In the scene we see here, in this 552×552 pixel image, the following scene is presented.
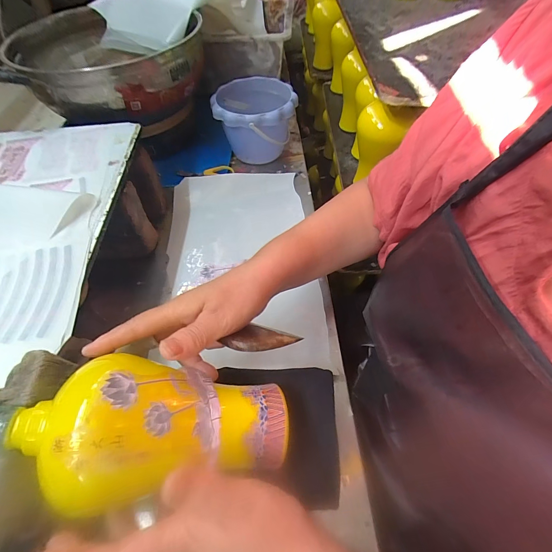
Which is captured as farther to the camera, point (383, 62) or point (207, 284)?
point (383, 62)

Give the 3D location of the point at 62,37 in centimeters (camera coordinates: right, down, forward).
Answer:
(-42.5, -47.5, 59.1)

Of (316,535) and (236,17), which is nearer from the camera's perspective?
(316,535)

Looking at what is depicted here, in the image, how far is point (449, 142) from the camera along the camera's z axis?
234 millimetres

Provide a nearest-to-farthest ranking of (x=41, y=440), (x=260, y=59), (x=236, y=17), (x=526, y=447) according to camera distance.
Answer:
(x=526, y=447) < (x=41, y=440) < (x=260, y=59) < (x=236, y=17)

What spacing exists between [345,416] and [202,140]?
0.628 metres

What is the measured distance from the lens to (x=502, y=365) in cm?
17.7

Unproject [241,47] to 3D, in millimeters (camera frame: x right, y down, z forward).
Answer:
(-78, -525, 683)

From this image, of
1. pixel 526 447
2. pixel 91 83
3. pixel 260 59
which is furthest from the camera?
pixel 260 59

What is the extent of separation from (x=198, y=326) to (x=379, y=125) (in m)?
0.508

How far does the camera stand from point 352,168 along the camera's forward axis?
710 mm

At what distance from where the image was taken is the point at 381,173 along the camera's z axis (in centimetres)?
33.4

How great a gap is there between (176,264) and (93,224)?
0.472 feet

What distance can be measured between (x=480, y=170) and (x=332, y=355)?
256 millimetres

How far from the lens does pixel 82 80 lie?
436 millimetres

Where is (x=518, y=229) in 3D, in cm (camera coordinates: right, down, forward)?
(15.8, -3.1, 19.4)

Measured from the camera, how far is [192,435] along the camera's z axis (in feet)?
0.693

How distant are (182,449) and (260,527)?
0.069m

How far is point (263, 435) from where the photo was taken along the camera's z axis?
9.19 inches

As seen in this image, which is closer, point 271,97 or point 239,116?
point 239,116

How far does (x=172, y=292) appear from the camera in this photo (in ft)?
1.446

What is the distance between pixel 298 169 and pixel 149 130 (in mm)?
297

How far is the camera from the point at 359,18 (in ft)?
2.133
